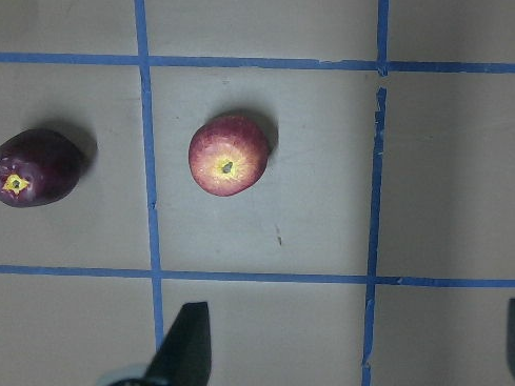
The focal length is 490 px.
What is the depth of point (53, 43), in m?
0.487
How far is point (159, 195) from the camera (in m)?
0.525
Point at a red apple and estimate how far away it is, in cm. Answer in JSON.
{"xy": [228, 168], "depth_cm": 45.3}
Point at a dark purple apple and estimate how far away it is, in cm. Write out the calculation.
Pixel: (33, 168)
Edge pixels: (3, 201), (66, 138)
Size in pixels = √((66 - 3)² + (201 - 138)²) = 89 px
Physical size ≈ 8.0 cm
Distance from the camera = focal length · physical size / size in pixels = 490 · 8.0 / 89 = 44.0 cm
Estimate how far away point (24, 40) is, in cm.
48.6
